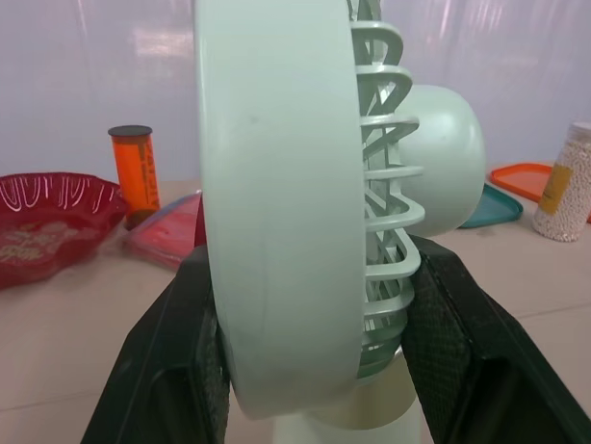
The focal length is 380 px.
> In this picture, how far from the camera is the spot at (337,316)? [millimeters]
62
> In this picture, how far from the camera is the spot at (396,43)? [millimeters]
75
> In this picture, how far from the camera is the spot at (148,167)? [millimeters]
441
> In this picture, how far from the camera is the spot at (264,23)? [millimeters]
61
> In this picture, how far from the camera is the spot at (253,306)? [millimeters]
61
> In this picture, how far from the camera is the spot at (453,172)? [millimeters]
105
